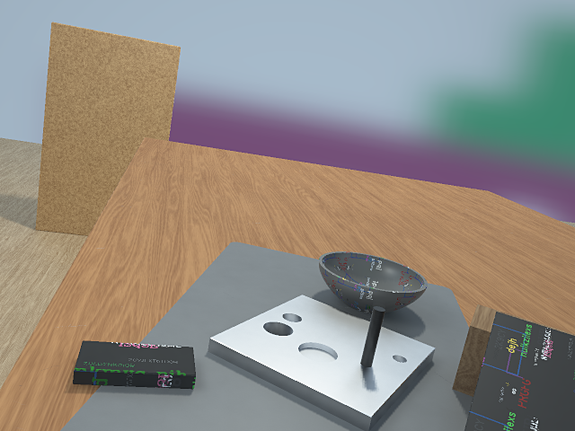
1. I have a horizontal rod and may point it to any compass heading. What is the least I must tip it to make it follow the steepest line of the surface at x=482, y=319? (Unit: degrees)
around 0 deg
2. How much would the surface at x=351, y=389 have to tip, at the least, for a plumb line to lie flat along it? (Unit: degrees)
around 90 deg
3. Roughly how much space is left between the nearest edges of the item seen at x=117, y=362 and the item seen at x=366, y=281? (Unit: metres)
around 0.199m
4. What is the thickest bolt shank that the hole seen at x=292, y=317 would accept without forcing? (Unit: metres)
around 0.020m
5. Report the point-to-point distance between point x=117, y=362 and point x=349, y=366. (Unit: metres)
around 0.187m
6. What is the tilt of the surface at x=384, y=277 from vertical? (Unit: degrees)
around 40 deg
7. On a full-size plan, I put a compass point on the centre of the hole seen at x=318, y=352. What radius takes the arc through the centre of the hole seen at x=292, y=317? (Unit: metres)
around 0.067m
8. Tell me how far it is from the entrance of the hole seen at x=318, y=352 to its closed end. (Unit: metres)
around 0.005m
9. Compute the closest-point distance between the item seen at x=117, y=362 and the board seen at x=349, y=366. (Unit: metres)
around 0.022m
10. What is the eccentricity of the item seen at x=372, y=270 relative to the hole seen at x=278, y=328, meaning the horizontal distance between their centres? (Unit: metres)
around 0.171m
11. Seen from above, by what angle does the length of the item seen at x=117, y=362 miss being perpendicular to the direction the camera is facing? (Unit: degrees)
around 12 deg
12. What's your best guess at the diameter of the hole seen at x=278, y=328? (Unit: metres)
around 0.028m
